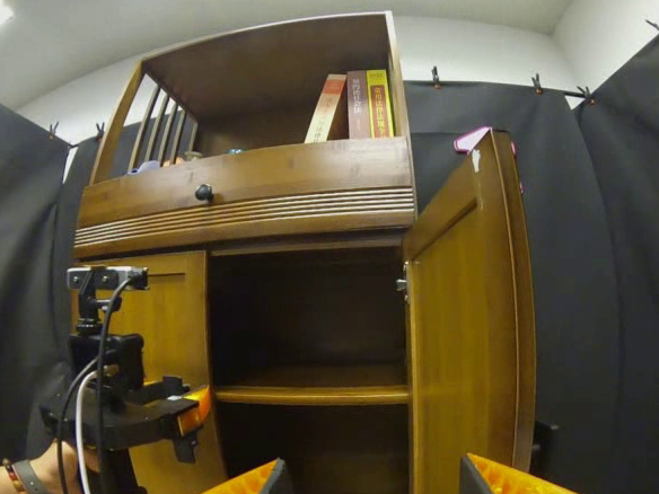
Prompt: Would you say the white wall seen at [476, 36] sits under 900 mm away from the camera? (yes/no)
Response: No

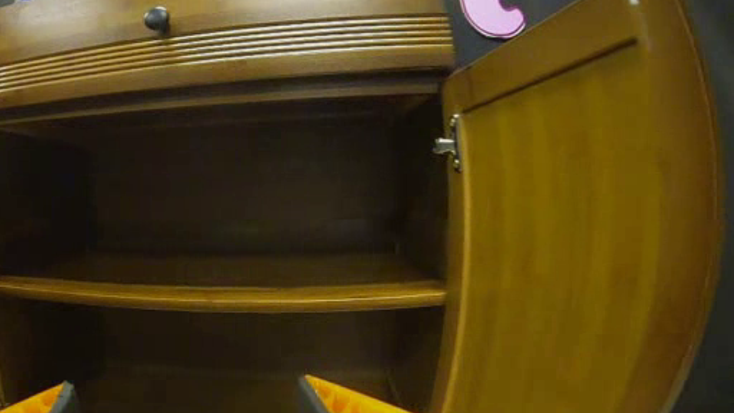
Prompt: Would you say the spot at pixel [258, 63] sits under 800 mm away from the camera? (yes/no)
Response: Yes

